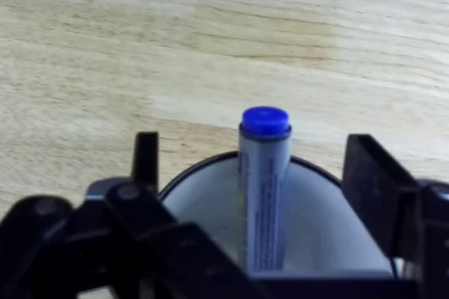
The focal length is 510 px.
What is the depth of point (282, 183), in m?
0.180
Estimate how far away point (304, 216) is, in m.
0.193
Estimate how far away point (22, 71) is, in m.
0.308
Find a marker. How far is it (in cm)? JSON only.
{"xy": [263, 131], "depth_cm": 17.3}
